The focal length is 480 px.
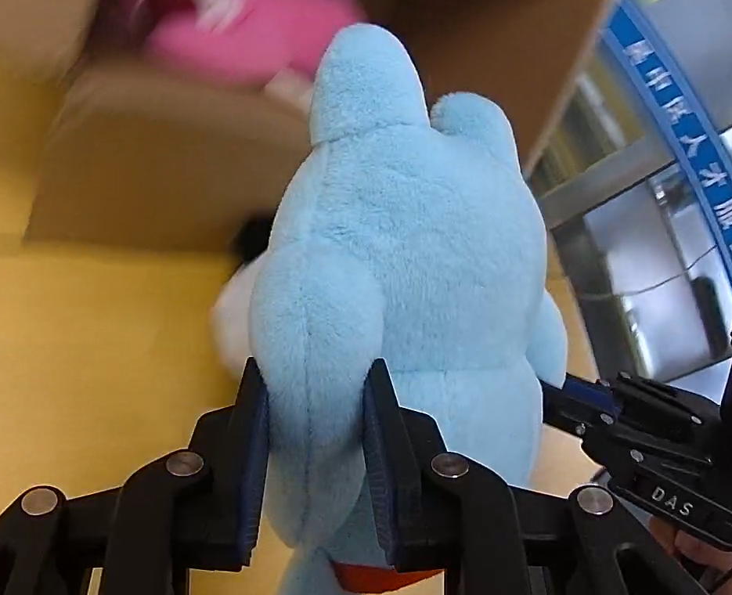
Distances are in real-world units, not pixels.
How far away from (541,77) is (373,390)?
0.480 meters

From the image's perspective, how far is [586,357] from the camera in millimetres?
896

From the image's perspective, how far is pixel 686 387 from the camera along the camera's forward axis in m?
0.818

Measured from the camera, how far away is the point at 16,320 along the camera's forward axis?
0.905 ft

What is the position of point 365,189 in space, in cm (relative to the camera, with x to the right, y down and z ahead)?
(0.0, -2.8, 12.6)

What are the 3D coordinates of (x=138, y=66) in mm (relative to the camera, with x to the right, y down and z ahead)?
(-142, -145, 255)

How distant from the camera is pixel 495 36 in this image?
0.501 metres

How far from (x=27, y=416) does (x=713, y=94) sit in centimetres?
115.2

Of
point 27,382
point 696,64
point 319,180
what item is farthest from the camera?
point 696,64

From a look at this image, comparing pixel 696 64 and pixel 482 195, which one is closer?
pixel 482 195

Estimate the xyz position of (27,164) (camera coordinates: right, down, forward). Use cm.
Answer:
(-27.3, -10.2, 31.0)

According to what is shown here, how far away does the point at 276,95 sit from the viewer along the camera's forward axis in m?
0.355

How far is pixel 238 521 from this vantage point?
7.3 centimetres

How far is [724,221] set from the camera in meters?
0.736

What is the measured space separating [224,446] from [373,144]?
0.284 feet

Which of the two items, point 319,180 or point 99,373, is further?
point 99,373

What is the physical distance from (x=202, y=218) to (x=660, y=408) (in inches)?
13.24

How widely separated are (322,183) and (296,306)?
0.036m

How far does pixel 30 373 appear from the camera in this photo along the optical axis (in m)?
0.274

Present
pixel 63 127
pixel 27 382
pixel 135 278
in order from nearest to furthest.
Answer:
pixel 63 127, pixel 27 382, pixel 135 278

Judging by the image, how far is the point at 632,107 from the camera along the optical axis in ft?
2.838

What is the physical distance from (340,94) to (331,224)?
0.131 ft

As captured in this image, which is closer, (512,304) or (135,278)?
(512,304)
